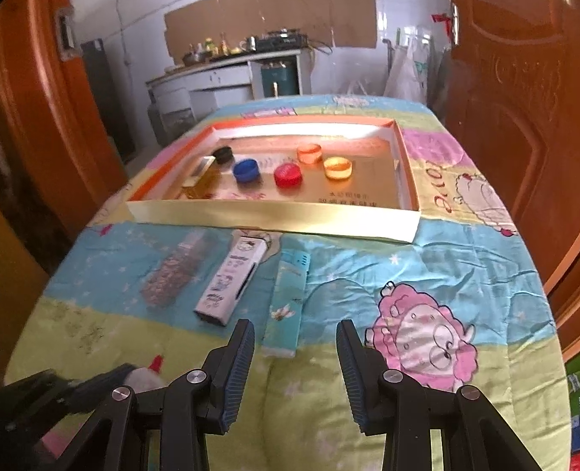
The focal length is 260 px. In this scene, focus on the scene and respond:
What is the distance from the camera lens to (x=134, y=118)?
7.600 ft

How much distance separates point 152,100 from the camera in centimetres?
179.3

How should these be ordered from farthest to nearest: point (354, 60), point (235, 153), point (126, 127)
point (126, 127)
point (354, 60)
point (235, 153)

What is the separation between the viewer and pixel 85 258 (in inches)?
9.65

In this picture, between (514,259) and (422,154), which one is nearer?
(514,259)

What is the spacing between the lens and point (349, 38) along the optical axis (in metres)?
1.56

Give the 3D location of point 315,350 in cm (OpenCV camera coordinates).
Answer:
(1.5, 6.9, 14.6)

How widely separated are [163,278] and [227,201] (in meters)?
0.08

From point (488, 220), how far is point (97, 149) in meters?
0.52

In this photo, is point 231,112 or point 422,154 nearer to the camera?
point 422,154

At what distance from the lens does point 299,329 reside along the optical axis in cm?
15.8

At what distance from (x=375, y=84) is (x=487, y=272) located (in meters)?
2.05

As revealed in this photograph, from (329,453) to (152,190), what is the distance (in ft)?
1.06

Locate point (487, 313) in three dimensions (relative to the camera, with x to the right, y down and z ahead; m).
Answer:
(0.144, 0.053, 0.145)

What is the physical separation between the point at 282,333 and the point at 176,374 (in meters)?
0.08

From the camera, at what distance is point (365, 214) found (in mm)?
195

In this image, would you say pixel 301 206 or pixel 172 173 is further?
pixel 172 173

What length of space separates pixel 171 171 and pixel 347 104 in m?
0.41

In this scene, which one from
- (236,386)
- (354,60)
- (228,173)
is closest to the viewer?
(236,386)

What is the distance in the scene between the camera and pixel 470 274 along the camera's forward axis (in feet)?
0.56

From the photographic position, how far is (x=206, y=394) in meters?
0.07

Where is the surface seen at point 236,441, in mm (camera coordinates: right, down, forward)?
(-31, 113, 110)

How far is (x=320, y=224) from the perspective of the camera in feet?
0.70
